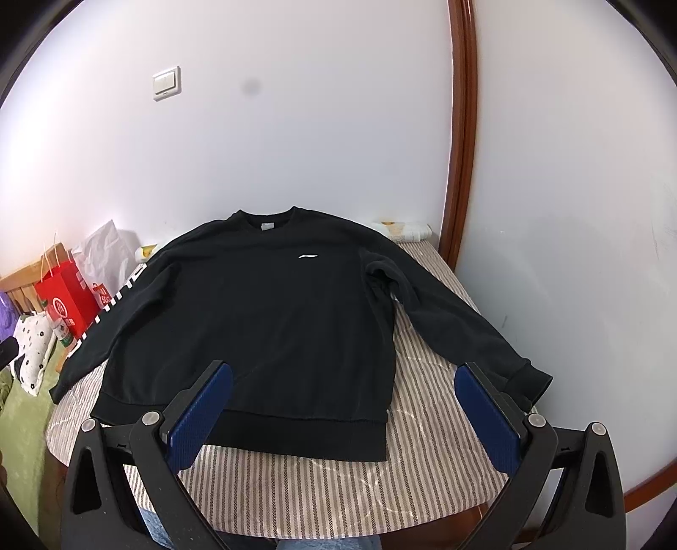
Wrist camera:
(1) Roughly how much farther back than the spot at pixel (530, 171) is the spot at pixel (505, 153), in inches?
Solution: 2.6
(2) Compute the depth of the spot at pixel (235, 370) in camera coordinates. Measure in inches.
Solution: 14.6
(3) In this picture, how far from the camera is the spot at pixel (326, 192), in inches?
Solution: 27.9
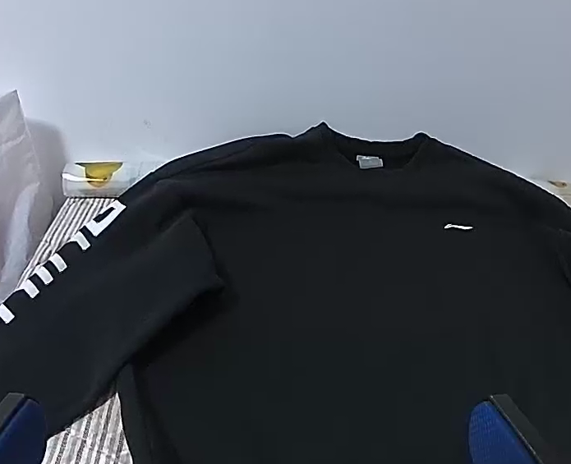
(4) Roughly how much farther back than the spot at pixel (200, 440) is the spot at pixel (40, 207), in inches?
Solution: 12.8
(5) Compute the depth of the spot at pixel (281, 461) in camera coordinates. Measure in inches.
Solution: 12.9
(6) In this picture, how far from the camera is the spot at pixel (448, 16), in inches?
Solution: 24.8
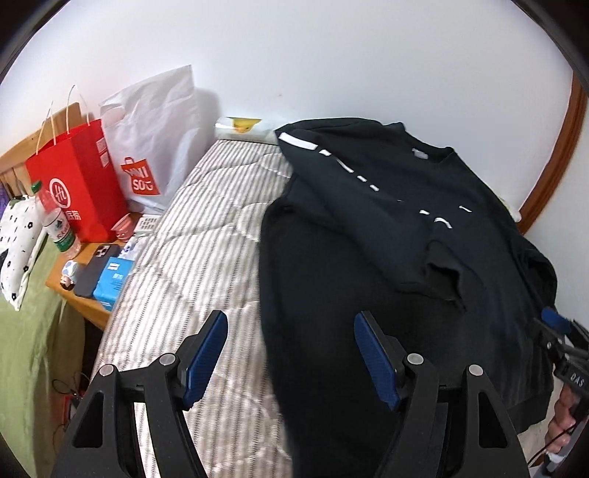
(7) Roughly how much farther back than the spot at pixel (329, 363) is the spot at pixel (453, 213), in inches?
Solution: 7.5
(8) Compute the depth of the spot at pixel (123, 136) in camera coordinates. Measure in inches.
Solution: 11.2
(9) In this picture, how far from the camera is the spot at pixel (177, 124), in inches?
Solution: 13.1
